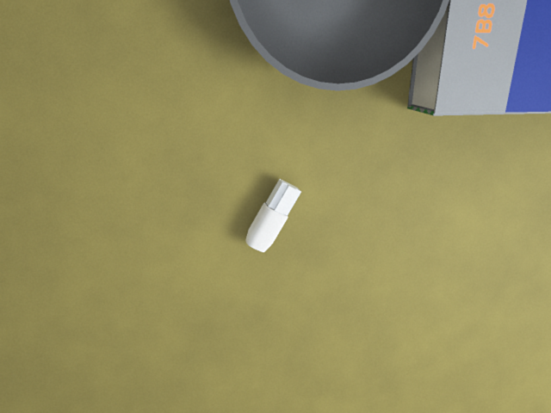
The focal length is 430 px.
Seen from the camera, the point at (202, 354) lies at a depth of 25.8 cm.
The point at (458, 83) and the point at (437, 109) sit about 1.5 cm from each other.
The depth of the plug at (272, 216) is 22.3 cm.
The z-distance from the camera to the point at (458, 83) is 20.5 cm.
Going straight from the point at (12, 184) to the plug at (272, 216) covers 12.4 cm.
